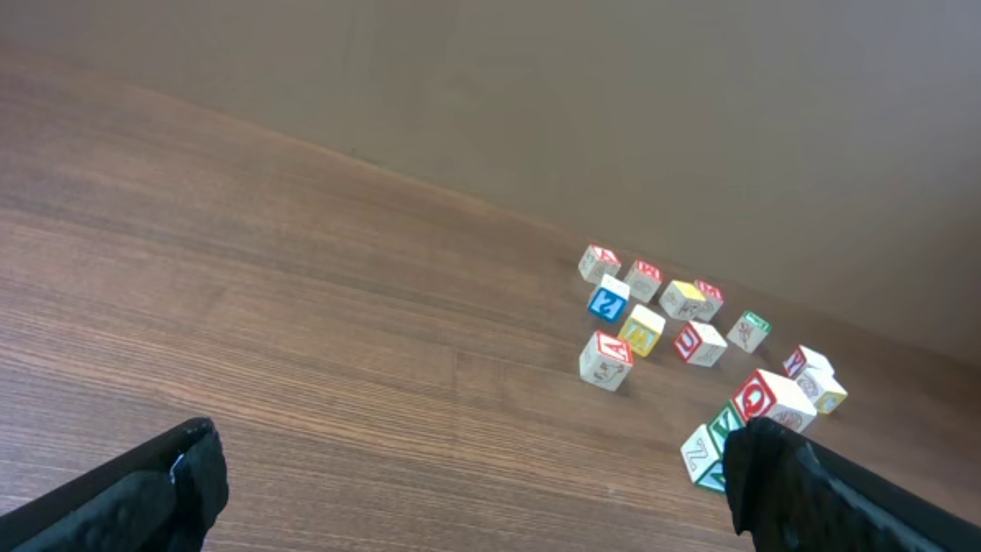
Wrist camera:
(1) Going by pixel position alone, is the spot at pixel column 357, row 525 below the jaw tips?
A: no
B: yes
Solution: B: yes
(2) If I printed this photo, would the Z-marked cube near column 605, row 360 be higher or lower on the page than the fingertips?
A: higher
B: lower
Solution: A: higher
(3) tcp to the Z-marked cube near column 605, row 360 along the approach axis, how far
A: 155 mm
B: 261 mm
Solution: B: 261 mm
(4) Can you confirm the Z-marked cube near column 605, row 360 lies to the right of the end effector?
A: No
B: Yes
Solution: B: Yes
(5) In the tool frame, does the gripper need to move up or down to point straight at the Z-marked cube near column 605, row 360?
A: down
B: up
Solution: A: down
